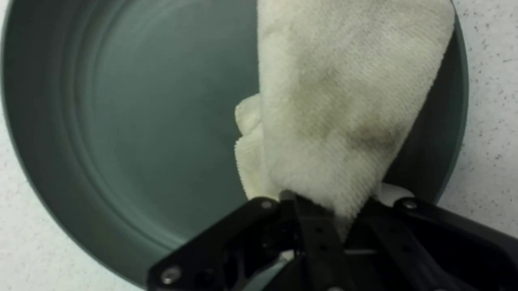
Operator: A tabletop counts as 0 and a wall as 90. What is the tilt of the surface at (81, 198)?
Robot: 47 degrees
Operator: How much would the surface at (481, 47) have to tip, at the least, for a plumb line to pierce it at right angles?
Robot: 0 degrees
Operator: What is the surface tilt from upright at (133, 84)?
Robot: 89 degrees
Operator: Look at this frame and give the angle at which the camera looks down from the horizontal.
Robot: 73 degrees
